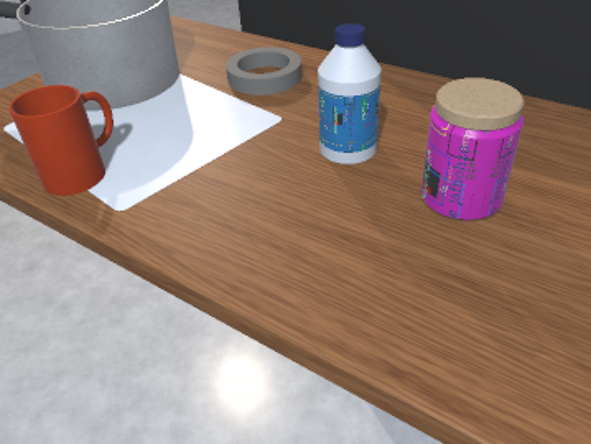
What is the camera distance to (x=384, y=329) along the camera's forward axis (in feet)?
1.45

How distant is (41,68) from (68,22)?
5.35 inches

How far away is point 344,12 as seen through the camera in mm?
1068

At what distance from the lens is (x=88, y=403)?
1344mm

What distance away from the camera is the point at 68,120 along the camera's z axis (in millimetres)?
560

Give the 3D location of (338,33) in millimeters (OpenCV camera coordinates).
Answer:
(43, -191, 555)

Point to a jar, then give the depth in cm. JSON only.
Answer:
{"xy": [471, 147], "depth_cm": 48.1}

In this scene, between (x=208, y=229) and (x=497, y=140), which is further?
(x=208, y=229)

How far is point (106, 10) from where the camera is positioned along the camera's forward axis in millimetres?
856

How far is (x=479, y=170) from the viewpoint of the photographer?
0.49 meters

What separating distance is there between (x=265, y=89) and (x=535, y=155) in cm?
36.1

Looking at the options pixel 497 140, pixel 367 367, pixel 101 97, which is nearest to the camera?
pixel 367 367

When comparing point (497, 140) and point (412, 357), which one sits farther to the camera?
point (497, 140)

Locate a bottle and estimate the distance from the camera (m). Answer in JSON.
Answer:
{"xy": [349, 99], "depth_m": 0.574}

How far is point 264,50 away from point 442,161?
420 mm

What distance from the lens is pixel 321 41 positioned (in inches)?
44.79

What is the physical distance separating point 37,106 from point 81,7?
0.32m

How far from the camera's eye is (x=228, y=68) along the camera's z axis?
0.78m

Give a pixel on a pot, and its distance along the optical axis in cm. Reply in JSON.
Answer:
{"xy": [93, 53], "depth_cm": 70.2}

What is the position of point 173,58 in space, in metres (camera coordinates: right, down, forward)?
(-0.177, -0.238, 0.798)
